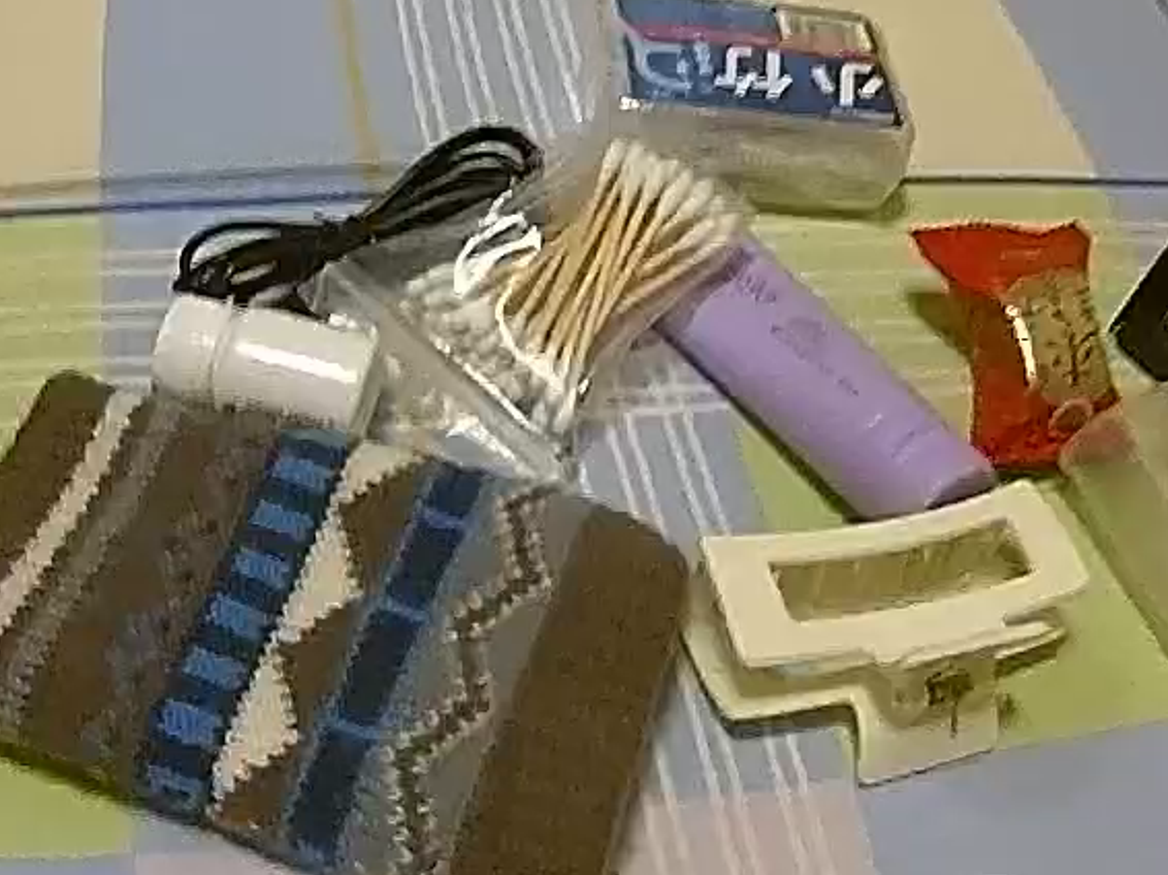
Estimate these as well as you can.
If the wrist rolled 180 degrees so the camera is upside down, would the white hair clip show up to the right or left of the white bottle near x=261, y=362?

left

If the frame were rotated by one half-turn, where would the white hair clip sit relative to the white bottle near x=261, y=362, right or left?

left

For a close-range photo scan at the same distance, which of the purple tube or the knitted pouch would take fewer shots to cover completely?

the purple tube

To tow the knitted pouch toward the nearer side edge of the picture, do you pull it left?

yes

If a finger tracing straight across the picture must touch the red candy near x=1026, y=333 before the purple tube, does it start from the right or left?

right

